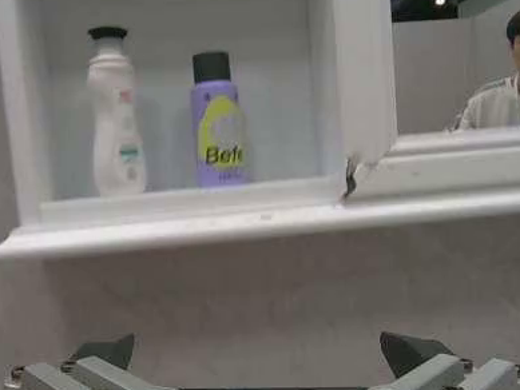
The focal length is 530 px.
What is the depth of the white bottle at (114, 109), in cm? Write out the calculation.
Real size ≈ 14.5 cm
Edge pixels: (109, 27), (121, 194)
Size in pixels = √((121 - 109)² + (194 - 27)²) = 167 px
Distance = focal length · real size / size in pixels = 530 · 14.5 / 167 = 46.0 cm
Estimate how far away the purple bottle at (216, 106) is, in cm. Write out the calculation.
Real size ≈ 11.8 cm
Edge pixels: (212, 53), (223, 185)
Size in pixels = √((223 - 212)² + (185 - 53)²) = 132 px
Distance = focal length · real size / size in pixels = 530 · 11.8 / 132 = 47.4 cm
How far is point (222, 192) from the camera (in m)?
0.451
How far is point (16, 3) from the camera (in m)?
0.435
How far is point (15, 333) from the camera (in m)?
0.552
